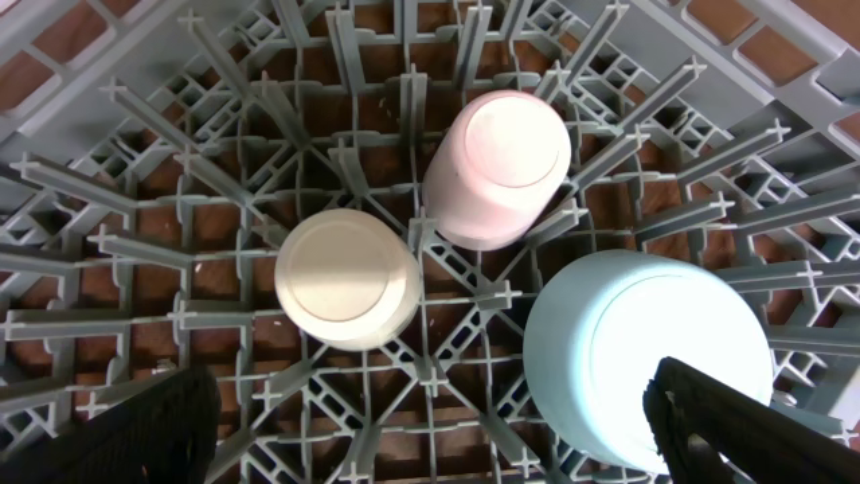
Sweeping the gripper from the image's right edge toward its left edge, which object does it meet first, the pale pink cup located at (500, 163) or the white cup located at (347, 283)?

the pale pink cup

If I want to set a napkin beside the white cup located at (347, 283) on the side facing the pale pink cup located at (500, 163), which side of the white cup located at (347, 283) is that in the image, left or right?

right

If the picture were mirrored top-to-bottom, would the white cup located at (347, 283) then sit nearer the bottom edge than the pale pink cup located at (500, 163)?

no

